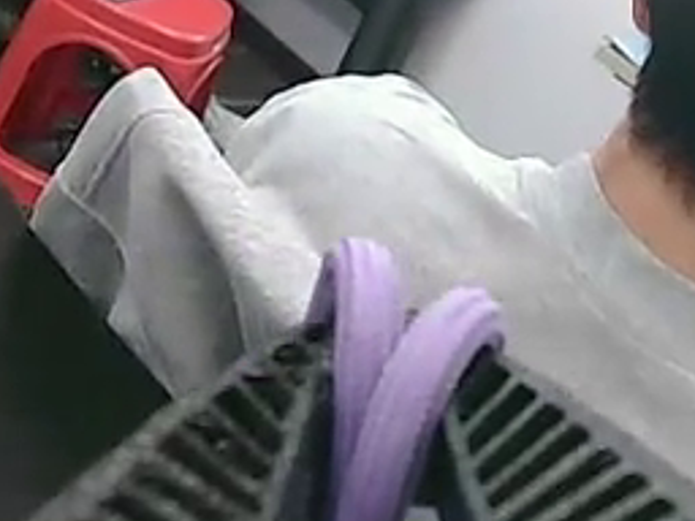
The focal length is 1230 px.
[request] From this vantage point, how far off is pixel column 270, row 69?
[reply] 2.959 m.
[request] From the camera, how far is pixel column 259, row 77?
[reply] 2.911 m.
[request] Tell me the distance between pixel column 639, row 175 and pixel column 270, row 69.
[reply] 2.472 m.
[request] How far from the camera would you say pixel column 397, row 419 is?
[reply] 0.121 m.
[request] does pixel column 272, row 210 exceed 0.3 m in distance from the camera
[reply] Yes.
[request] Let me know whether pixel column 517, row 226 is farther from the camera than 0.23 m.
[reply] Yes.
